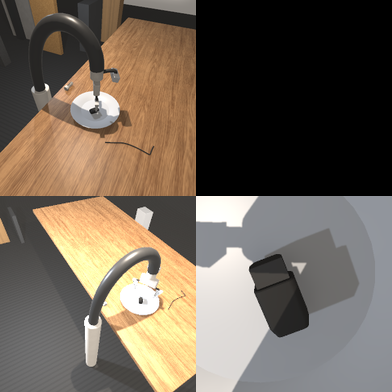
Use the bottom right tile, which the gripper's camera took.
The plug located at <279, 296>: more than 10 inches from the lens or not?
no
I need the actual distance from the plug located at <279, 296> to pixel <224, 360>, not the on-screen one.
2.4 inches
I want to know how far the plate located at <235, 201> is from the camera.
7.2 inches
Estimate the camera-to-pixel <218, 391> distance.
8.7 inches
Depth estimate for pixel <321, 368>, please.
8.8 inches
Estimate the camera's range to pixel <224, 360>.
8.6 inches
